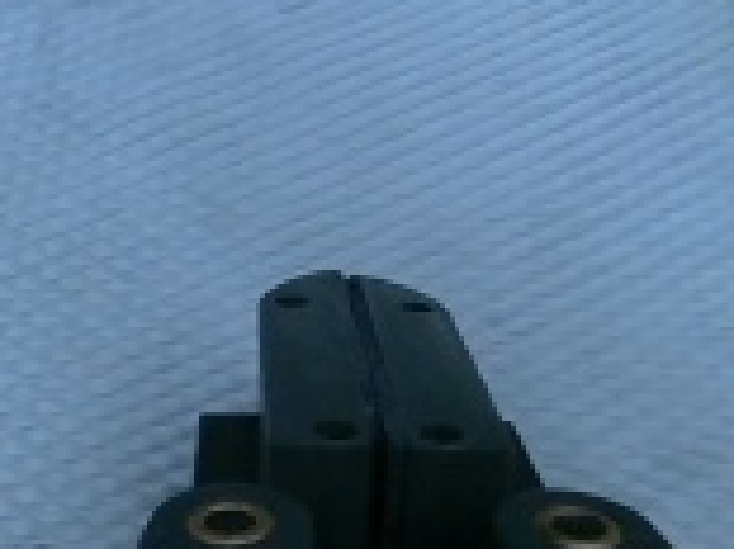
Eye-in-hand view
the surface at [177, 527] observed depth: 69 mm
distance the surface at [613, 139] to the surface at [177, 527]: 95 mm
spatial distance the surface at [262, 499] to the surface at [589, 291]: 69 mm
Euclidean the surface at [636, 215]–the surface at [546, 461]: 38 mm
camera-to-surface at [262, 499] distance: 73 mm
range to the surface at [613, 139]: 144 mm
